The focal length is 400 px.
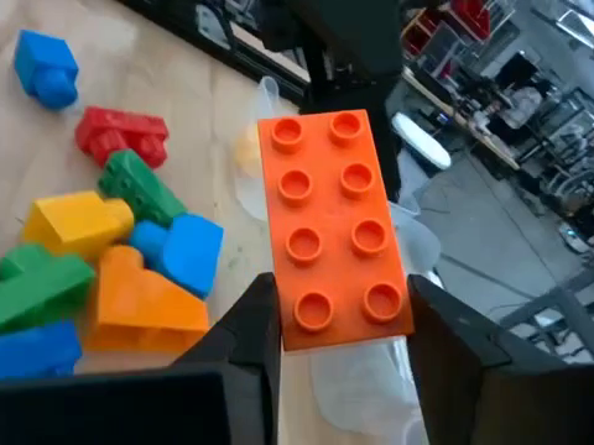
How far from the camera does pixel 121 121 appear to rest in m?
0.312

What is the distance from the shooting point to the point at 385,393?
248mm

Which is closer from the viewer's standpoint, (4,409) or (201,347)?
(4,409)

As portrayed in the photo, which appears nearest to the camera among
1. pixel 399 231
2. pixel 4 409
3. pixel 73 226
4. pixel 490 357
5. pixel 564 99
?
pixel 4 409

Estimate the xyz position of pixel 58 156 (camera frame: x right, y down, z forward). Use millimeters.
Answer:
(-174, -48, 294)

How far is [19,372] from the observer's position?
0.556 ft

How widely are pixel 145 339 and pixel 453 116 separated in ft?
8.530

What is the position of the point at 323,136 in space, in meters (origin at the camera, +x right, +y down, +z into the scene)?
(0.008, -0.025, 0.115)

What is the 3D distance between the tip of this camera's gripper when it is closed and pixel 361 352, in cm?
18.1

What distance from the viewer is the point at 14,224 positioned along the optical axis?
241 millimetres

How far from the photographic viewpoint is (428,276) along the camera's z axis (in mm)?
382

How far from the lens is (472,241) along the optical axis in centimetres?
359.6

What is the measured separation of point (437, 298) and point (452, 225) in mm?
3735

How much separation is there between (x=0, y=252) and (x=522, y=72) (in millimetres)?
5925

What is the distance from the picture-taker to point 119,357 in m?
0.230

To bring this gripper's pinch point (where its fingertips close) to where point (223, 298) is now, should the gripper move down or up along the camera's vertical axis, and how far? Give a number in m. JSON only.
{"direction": "down", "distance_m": 0.039}

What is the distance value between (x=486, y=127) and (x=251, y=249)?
113.94 inches

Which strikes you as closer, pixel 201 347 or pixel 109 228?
pixel 201 347

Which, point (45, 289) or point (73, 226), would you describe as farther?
point (73, 226)

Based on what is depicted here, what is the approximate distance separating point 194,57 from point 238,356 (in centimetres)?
54.1

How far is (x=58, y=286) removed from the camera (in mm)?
204

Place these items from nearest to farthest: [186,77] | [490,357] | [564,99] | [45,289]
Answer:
[490,357], [45,289], [186,77], [564,99]

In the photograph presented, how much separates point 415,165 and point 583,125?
4247mm

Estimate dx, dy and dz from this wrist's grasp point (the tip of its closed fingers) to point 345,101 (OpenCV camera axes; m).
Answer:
(0.014, -0.083, 0.104)

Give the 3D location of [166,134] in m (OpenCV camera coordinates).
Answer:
(-0.110, -0.075, 0.340)

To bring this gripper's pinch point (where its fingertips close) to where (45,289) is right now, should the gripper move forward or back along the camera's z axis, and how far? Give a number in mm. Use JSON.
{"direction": "forward", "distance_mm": 90}

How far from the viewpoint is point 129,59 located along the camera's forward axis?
43.3 centimetres
